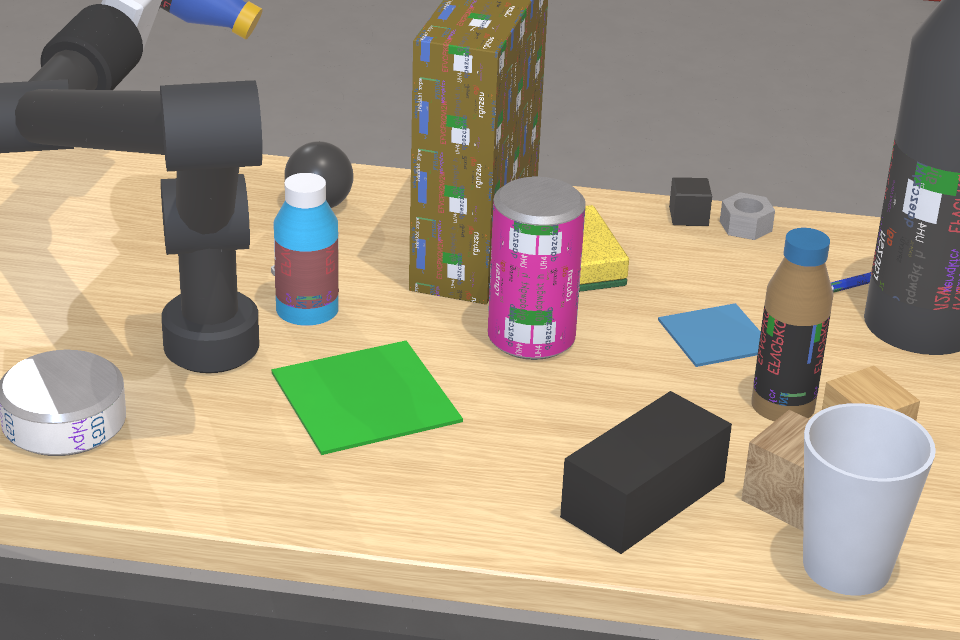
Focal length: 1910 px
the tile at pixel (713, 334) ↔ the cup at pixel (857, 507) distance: 0.3 m
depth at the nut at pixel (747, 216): 1.6 m
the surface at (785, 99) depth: 3.7 m
